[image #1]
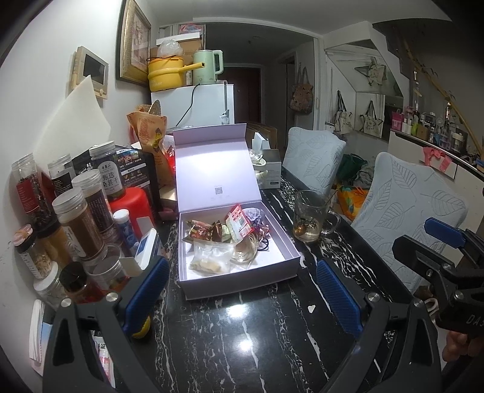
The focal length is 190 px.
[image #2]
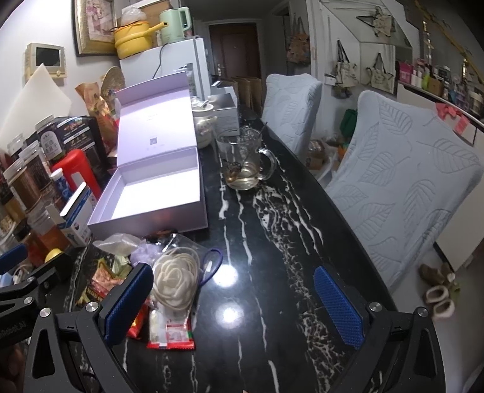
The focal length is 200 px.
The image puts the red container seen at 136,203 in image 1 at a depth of 334 mm.
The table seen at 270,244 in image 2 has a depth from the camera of 292 mm.
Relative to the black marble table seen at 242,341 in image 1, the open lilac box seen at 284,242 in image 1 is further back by 151 mm.
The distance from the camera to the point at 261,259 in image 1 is 393 mm.
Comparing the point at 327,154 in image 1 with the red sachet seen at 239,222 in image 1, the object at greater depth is the point at 327,154 in image 1.
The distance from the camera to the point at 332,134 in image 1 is 812 mm.
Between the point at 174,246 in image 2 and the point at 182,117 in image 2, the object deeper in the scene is the point at 182,117 in image 2.
